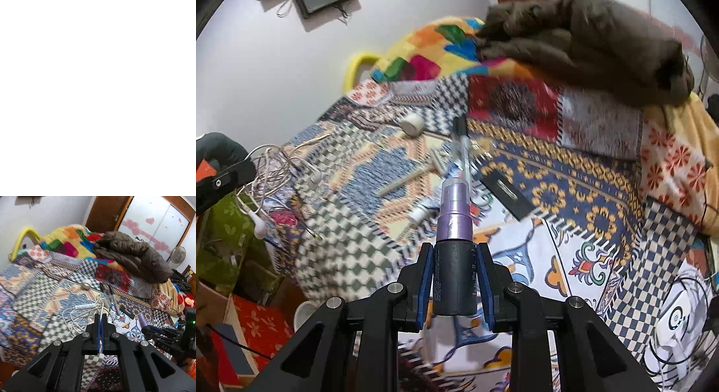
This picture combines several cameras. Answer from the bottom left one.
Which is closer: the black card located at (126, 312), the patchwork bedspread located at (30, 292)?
The patchwork bedspread.
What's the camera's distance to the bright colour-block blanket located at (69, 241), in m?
~0.550 m.
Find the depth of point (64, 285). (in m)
~0.359 m.
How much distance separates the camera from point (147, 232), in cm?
~148.2 cm.
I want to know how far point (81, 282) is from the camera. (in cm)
~39.9 cm.
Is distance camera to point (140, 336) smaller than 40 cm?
Yep.
